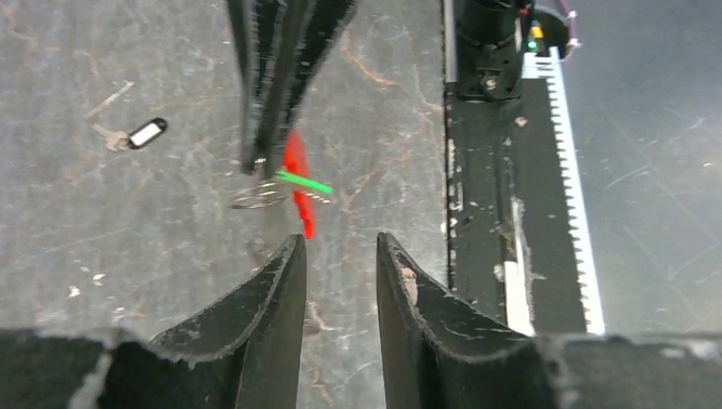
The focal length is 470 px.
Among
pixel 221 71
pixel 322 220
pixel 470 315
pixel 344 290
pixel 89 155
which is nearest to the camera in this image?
pixel 470 315

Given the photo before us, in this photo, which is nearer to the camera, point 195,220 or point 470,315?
point 470,315

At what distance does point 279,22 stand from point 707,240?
471mm

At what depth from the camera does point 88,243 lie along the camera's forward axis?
1.497 feet

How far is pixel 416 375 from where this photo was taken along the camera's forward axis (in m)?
0.065

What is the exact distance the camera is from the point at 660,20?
1.832 feet

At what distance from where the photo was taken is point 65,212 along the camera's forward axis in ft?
1.548

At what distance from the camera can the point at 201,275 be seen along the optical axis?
440 millimetres

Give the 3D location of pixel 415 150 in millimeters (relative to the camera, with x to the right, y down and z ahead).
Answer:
(56, -57, 493)

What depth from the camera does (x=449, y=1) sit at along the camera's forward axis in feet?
1.923

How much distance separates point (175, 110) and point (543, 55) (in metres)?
0.431

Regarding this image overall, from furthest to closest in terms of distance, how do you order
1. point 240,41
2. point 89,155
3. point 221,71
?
point 221,71, point 89,155, point 240,41

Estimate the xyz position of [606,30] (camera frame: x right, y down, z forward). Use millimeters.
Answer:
(291, -207, 554)

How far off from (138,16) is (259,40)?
22.59 inches

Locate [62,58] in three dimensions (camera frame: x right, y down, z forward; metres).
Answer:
(-0.377, -0.183, 0.565)

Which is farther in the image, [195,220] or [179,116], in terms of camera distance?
[179,116]

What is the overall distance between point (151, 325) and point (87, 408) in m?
0.437

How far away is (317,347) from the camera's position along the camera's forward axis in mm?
410

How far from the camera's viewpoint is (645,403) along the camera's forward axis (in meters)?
0.032

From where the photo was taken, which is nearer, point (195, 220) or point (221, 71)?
point (195, 220)

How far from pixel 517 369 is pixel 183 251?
0.454 meters

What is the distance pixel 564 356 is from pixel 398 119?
488 millimetres

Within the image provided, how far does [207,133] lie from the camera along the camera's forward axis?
1.671 feet
